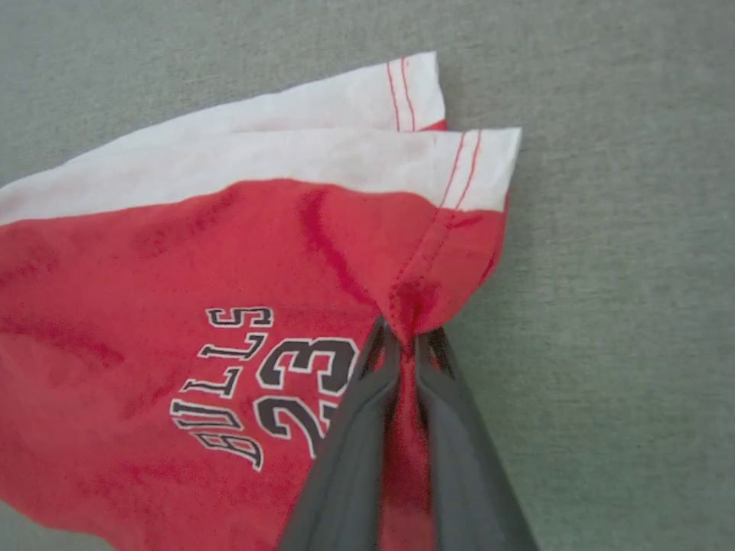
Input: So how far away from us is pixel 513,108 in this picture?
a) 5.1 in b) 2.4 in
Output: a)
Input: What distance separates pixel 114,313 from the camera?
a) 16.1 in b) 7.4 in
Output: b)
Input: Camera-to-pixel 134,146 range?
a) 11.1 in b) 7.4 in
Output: b)
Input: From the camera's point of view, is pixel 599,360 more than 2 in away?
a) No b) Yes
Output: b)
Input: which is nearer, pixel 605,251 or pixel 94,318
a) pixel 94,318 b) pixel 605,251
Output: b)
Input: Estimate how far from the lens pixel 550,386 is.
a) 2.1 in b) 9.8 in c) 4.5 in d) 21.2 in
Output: c)
